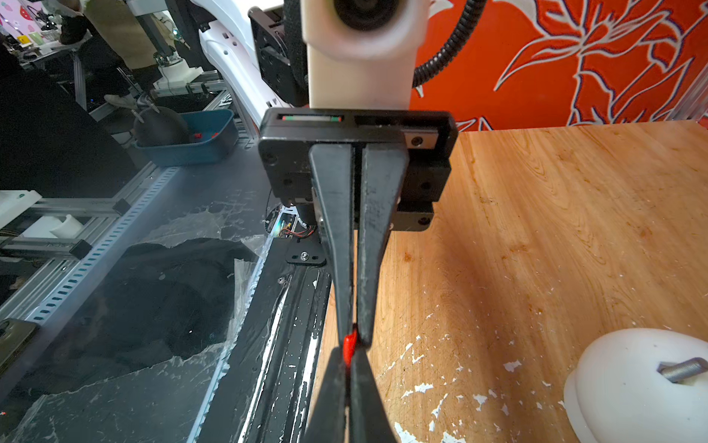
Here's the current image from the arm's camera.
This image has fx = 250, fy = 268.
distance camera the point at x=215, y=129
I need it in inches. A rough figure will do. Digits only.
29
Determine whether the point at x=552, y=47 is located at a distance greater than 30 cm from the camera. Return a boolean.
true
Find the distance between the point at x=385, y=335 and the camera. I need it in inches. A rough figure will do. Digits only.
13
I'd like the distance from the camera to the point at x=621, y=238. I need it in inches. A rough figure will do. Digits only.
15
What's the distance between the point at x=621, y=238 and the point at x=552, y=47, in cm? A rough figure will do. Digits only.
38
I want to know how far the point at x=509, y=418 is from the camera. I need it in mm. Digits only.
269
